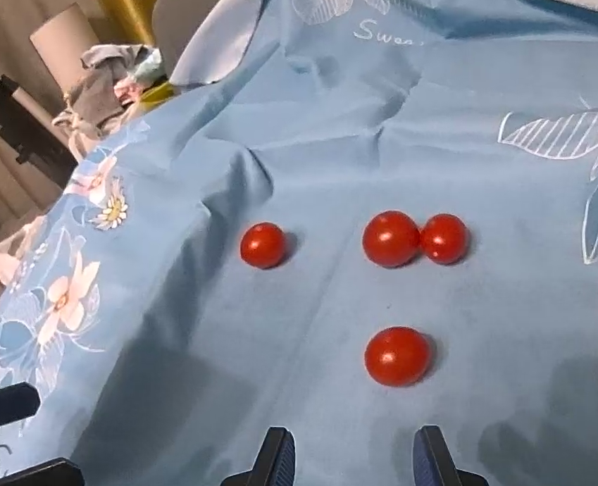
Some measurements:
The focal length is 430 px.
Prompt: How far is the blue floral cloth at pixel 290,161 from me, looking through this camera in cm? Tell me briefly.
Response: 33.1 cm.

Prompt: how far is the blue floral cloth at pixel 290,161 from point 453,188 in real life
(Unit: cm) Tell me briefly.
Response: 12.7 cm or so.

Prompt: Estimate depth: point 26,263. (Unit: cm) Tell me briefly.
Response: That's 44.6 cm.

Prompt: Which one's further back, point 301,88 or point 115,97? Tell me briefly.
Response: It would be point 115,97.

Prompt: How far is point 130,40 away from point 26,263 in cm? Tell me briefly.
Response: The distance is about 93.4 cm.

Prompt: What's the camera depth reading for point 130,40 in cm? Tell me briefly.
Response: Looks like 112.2 cm.

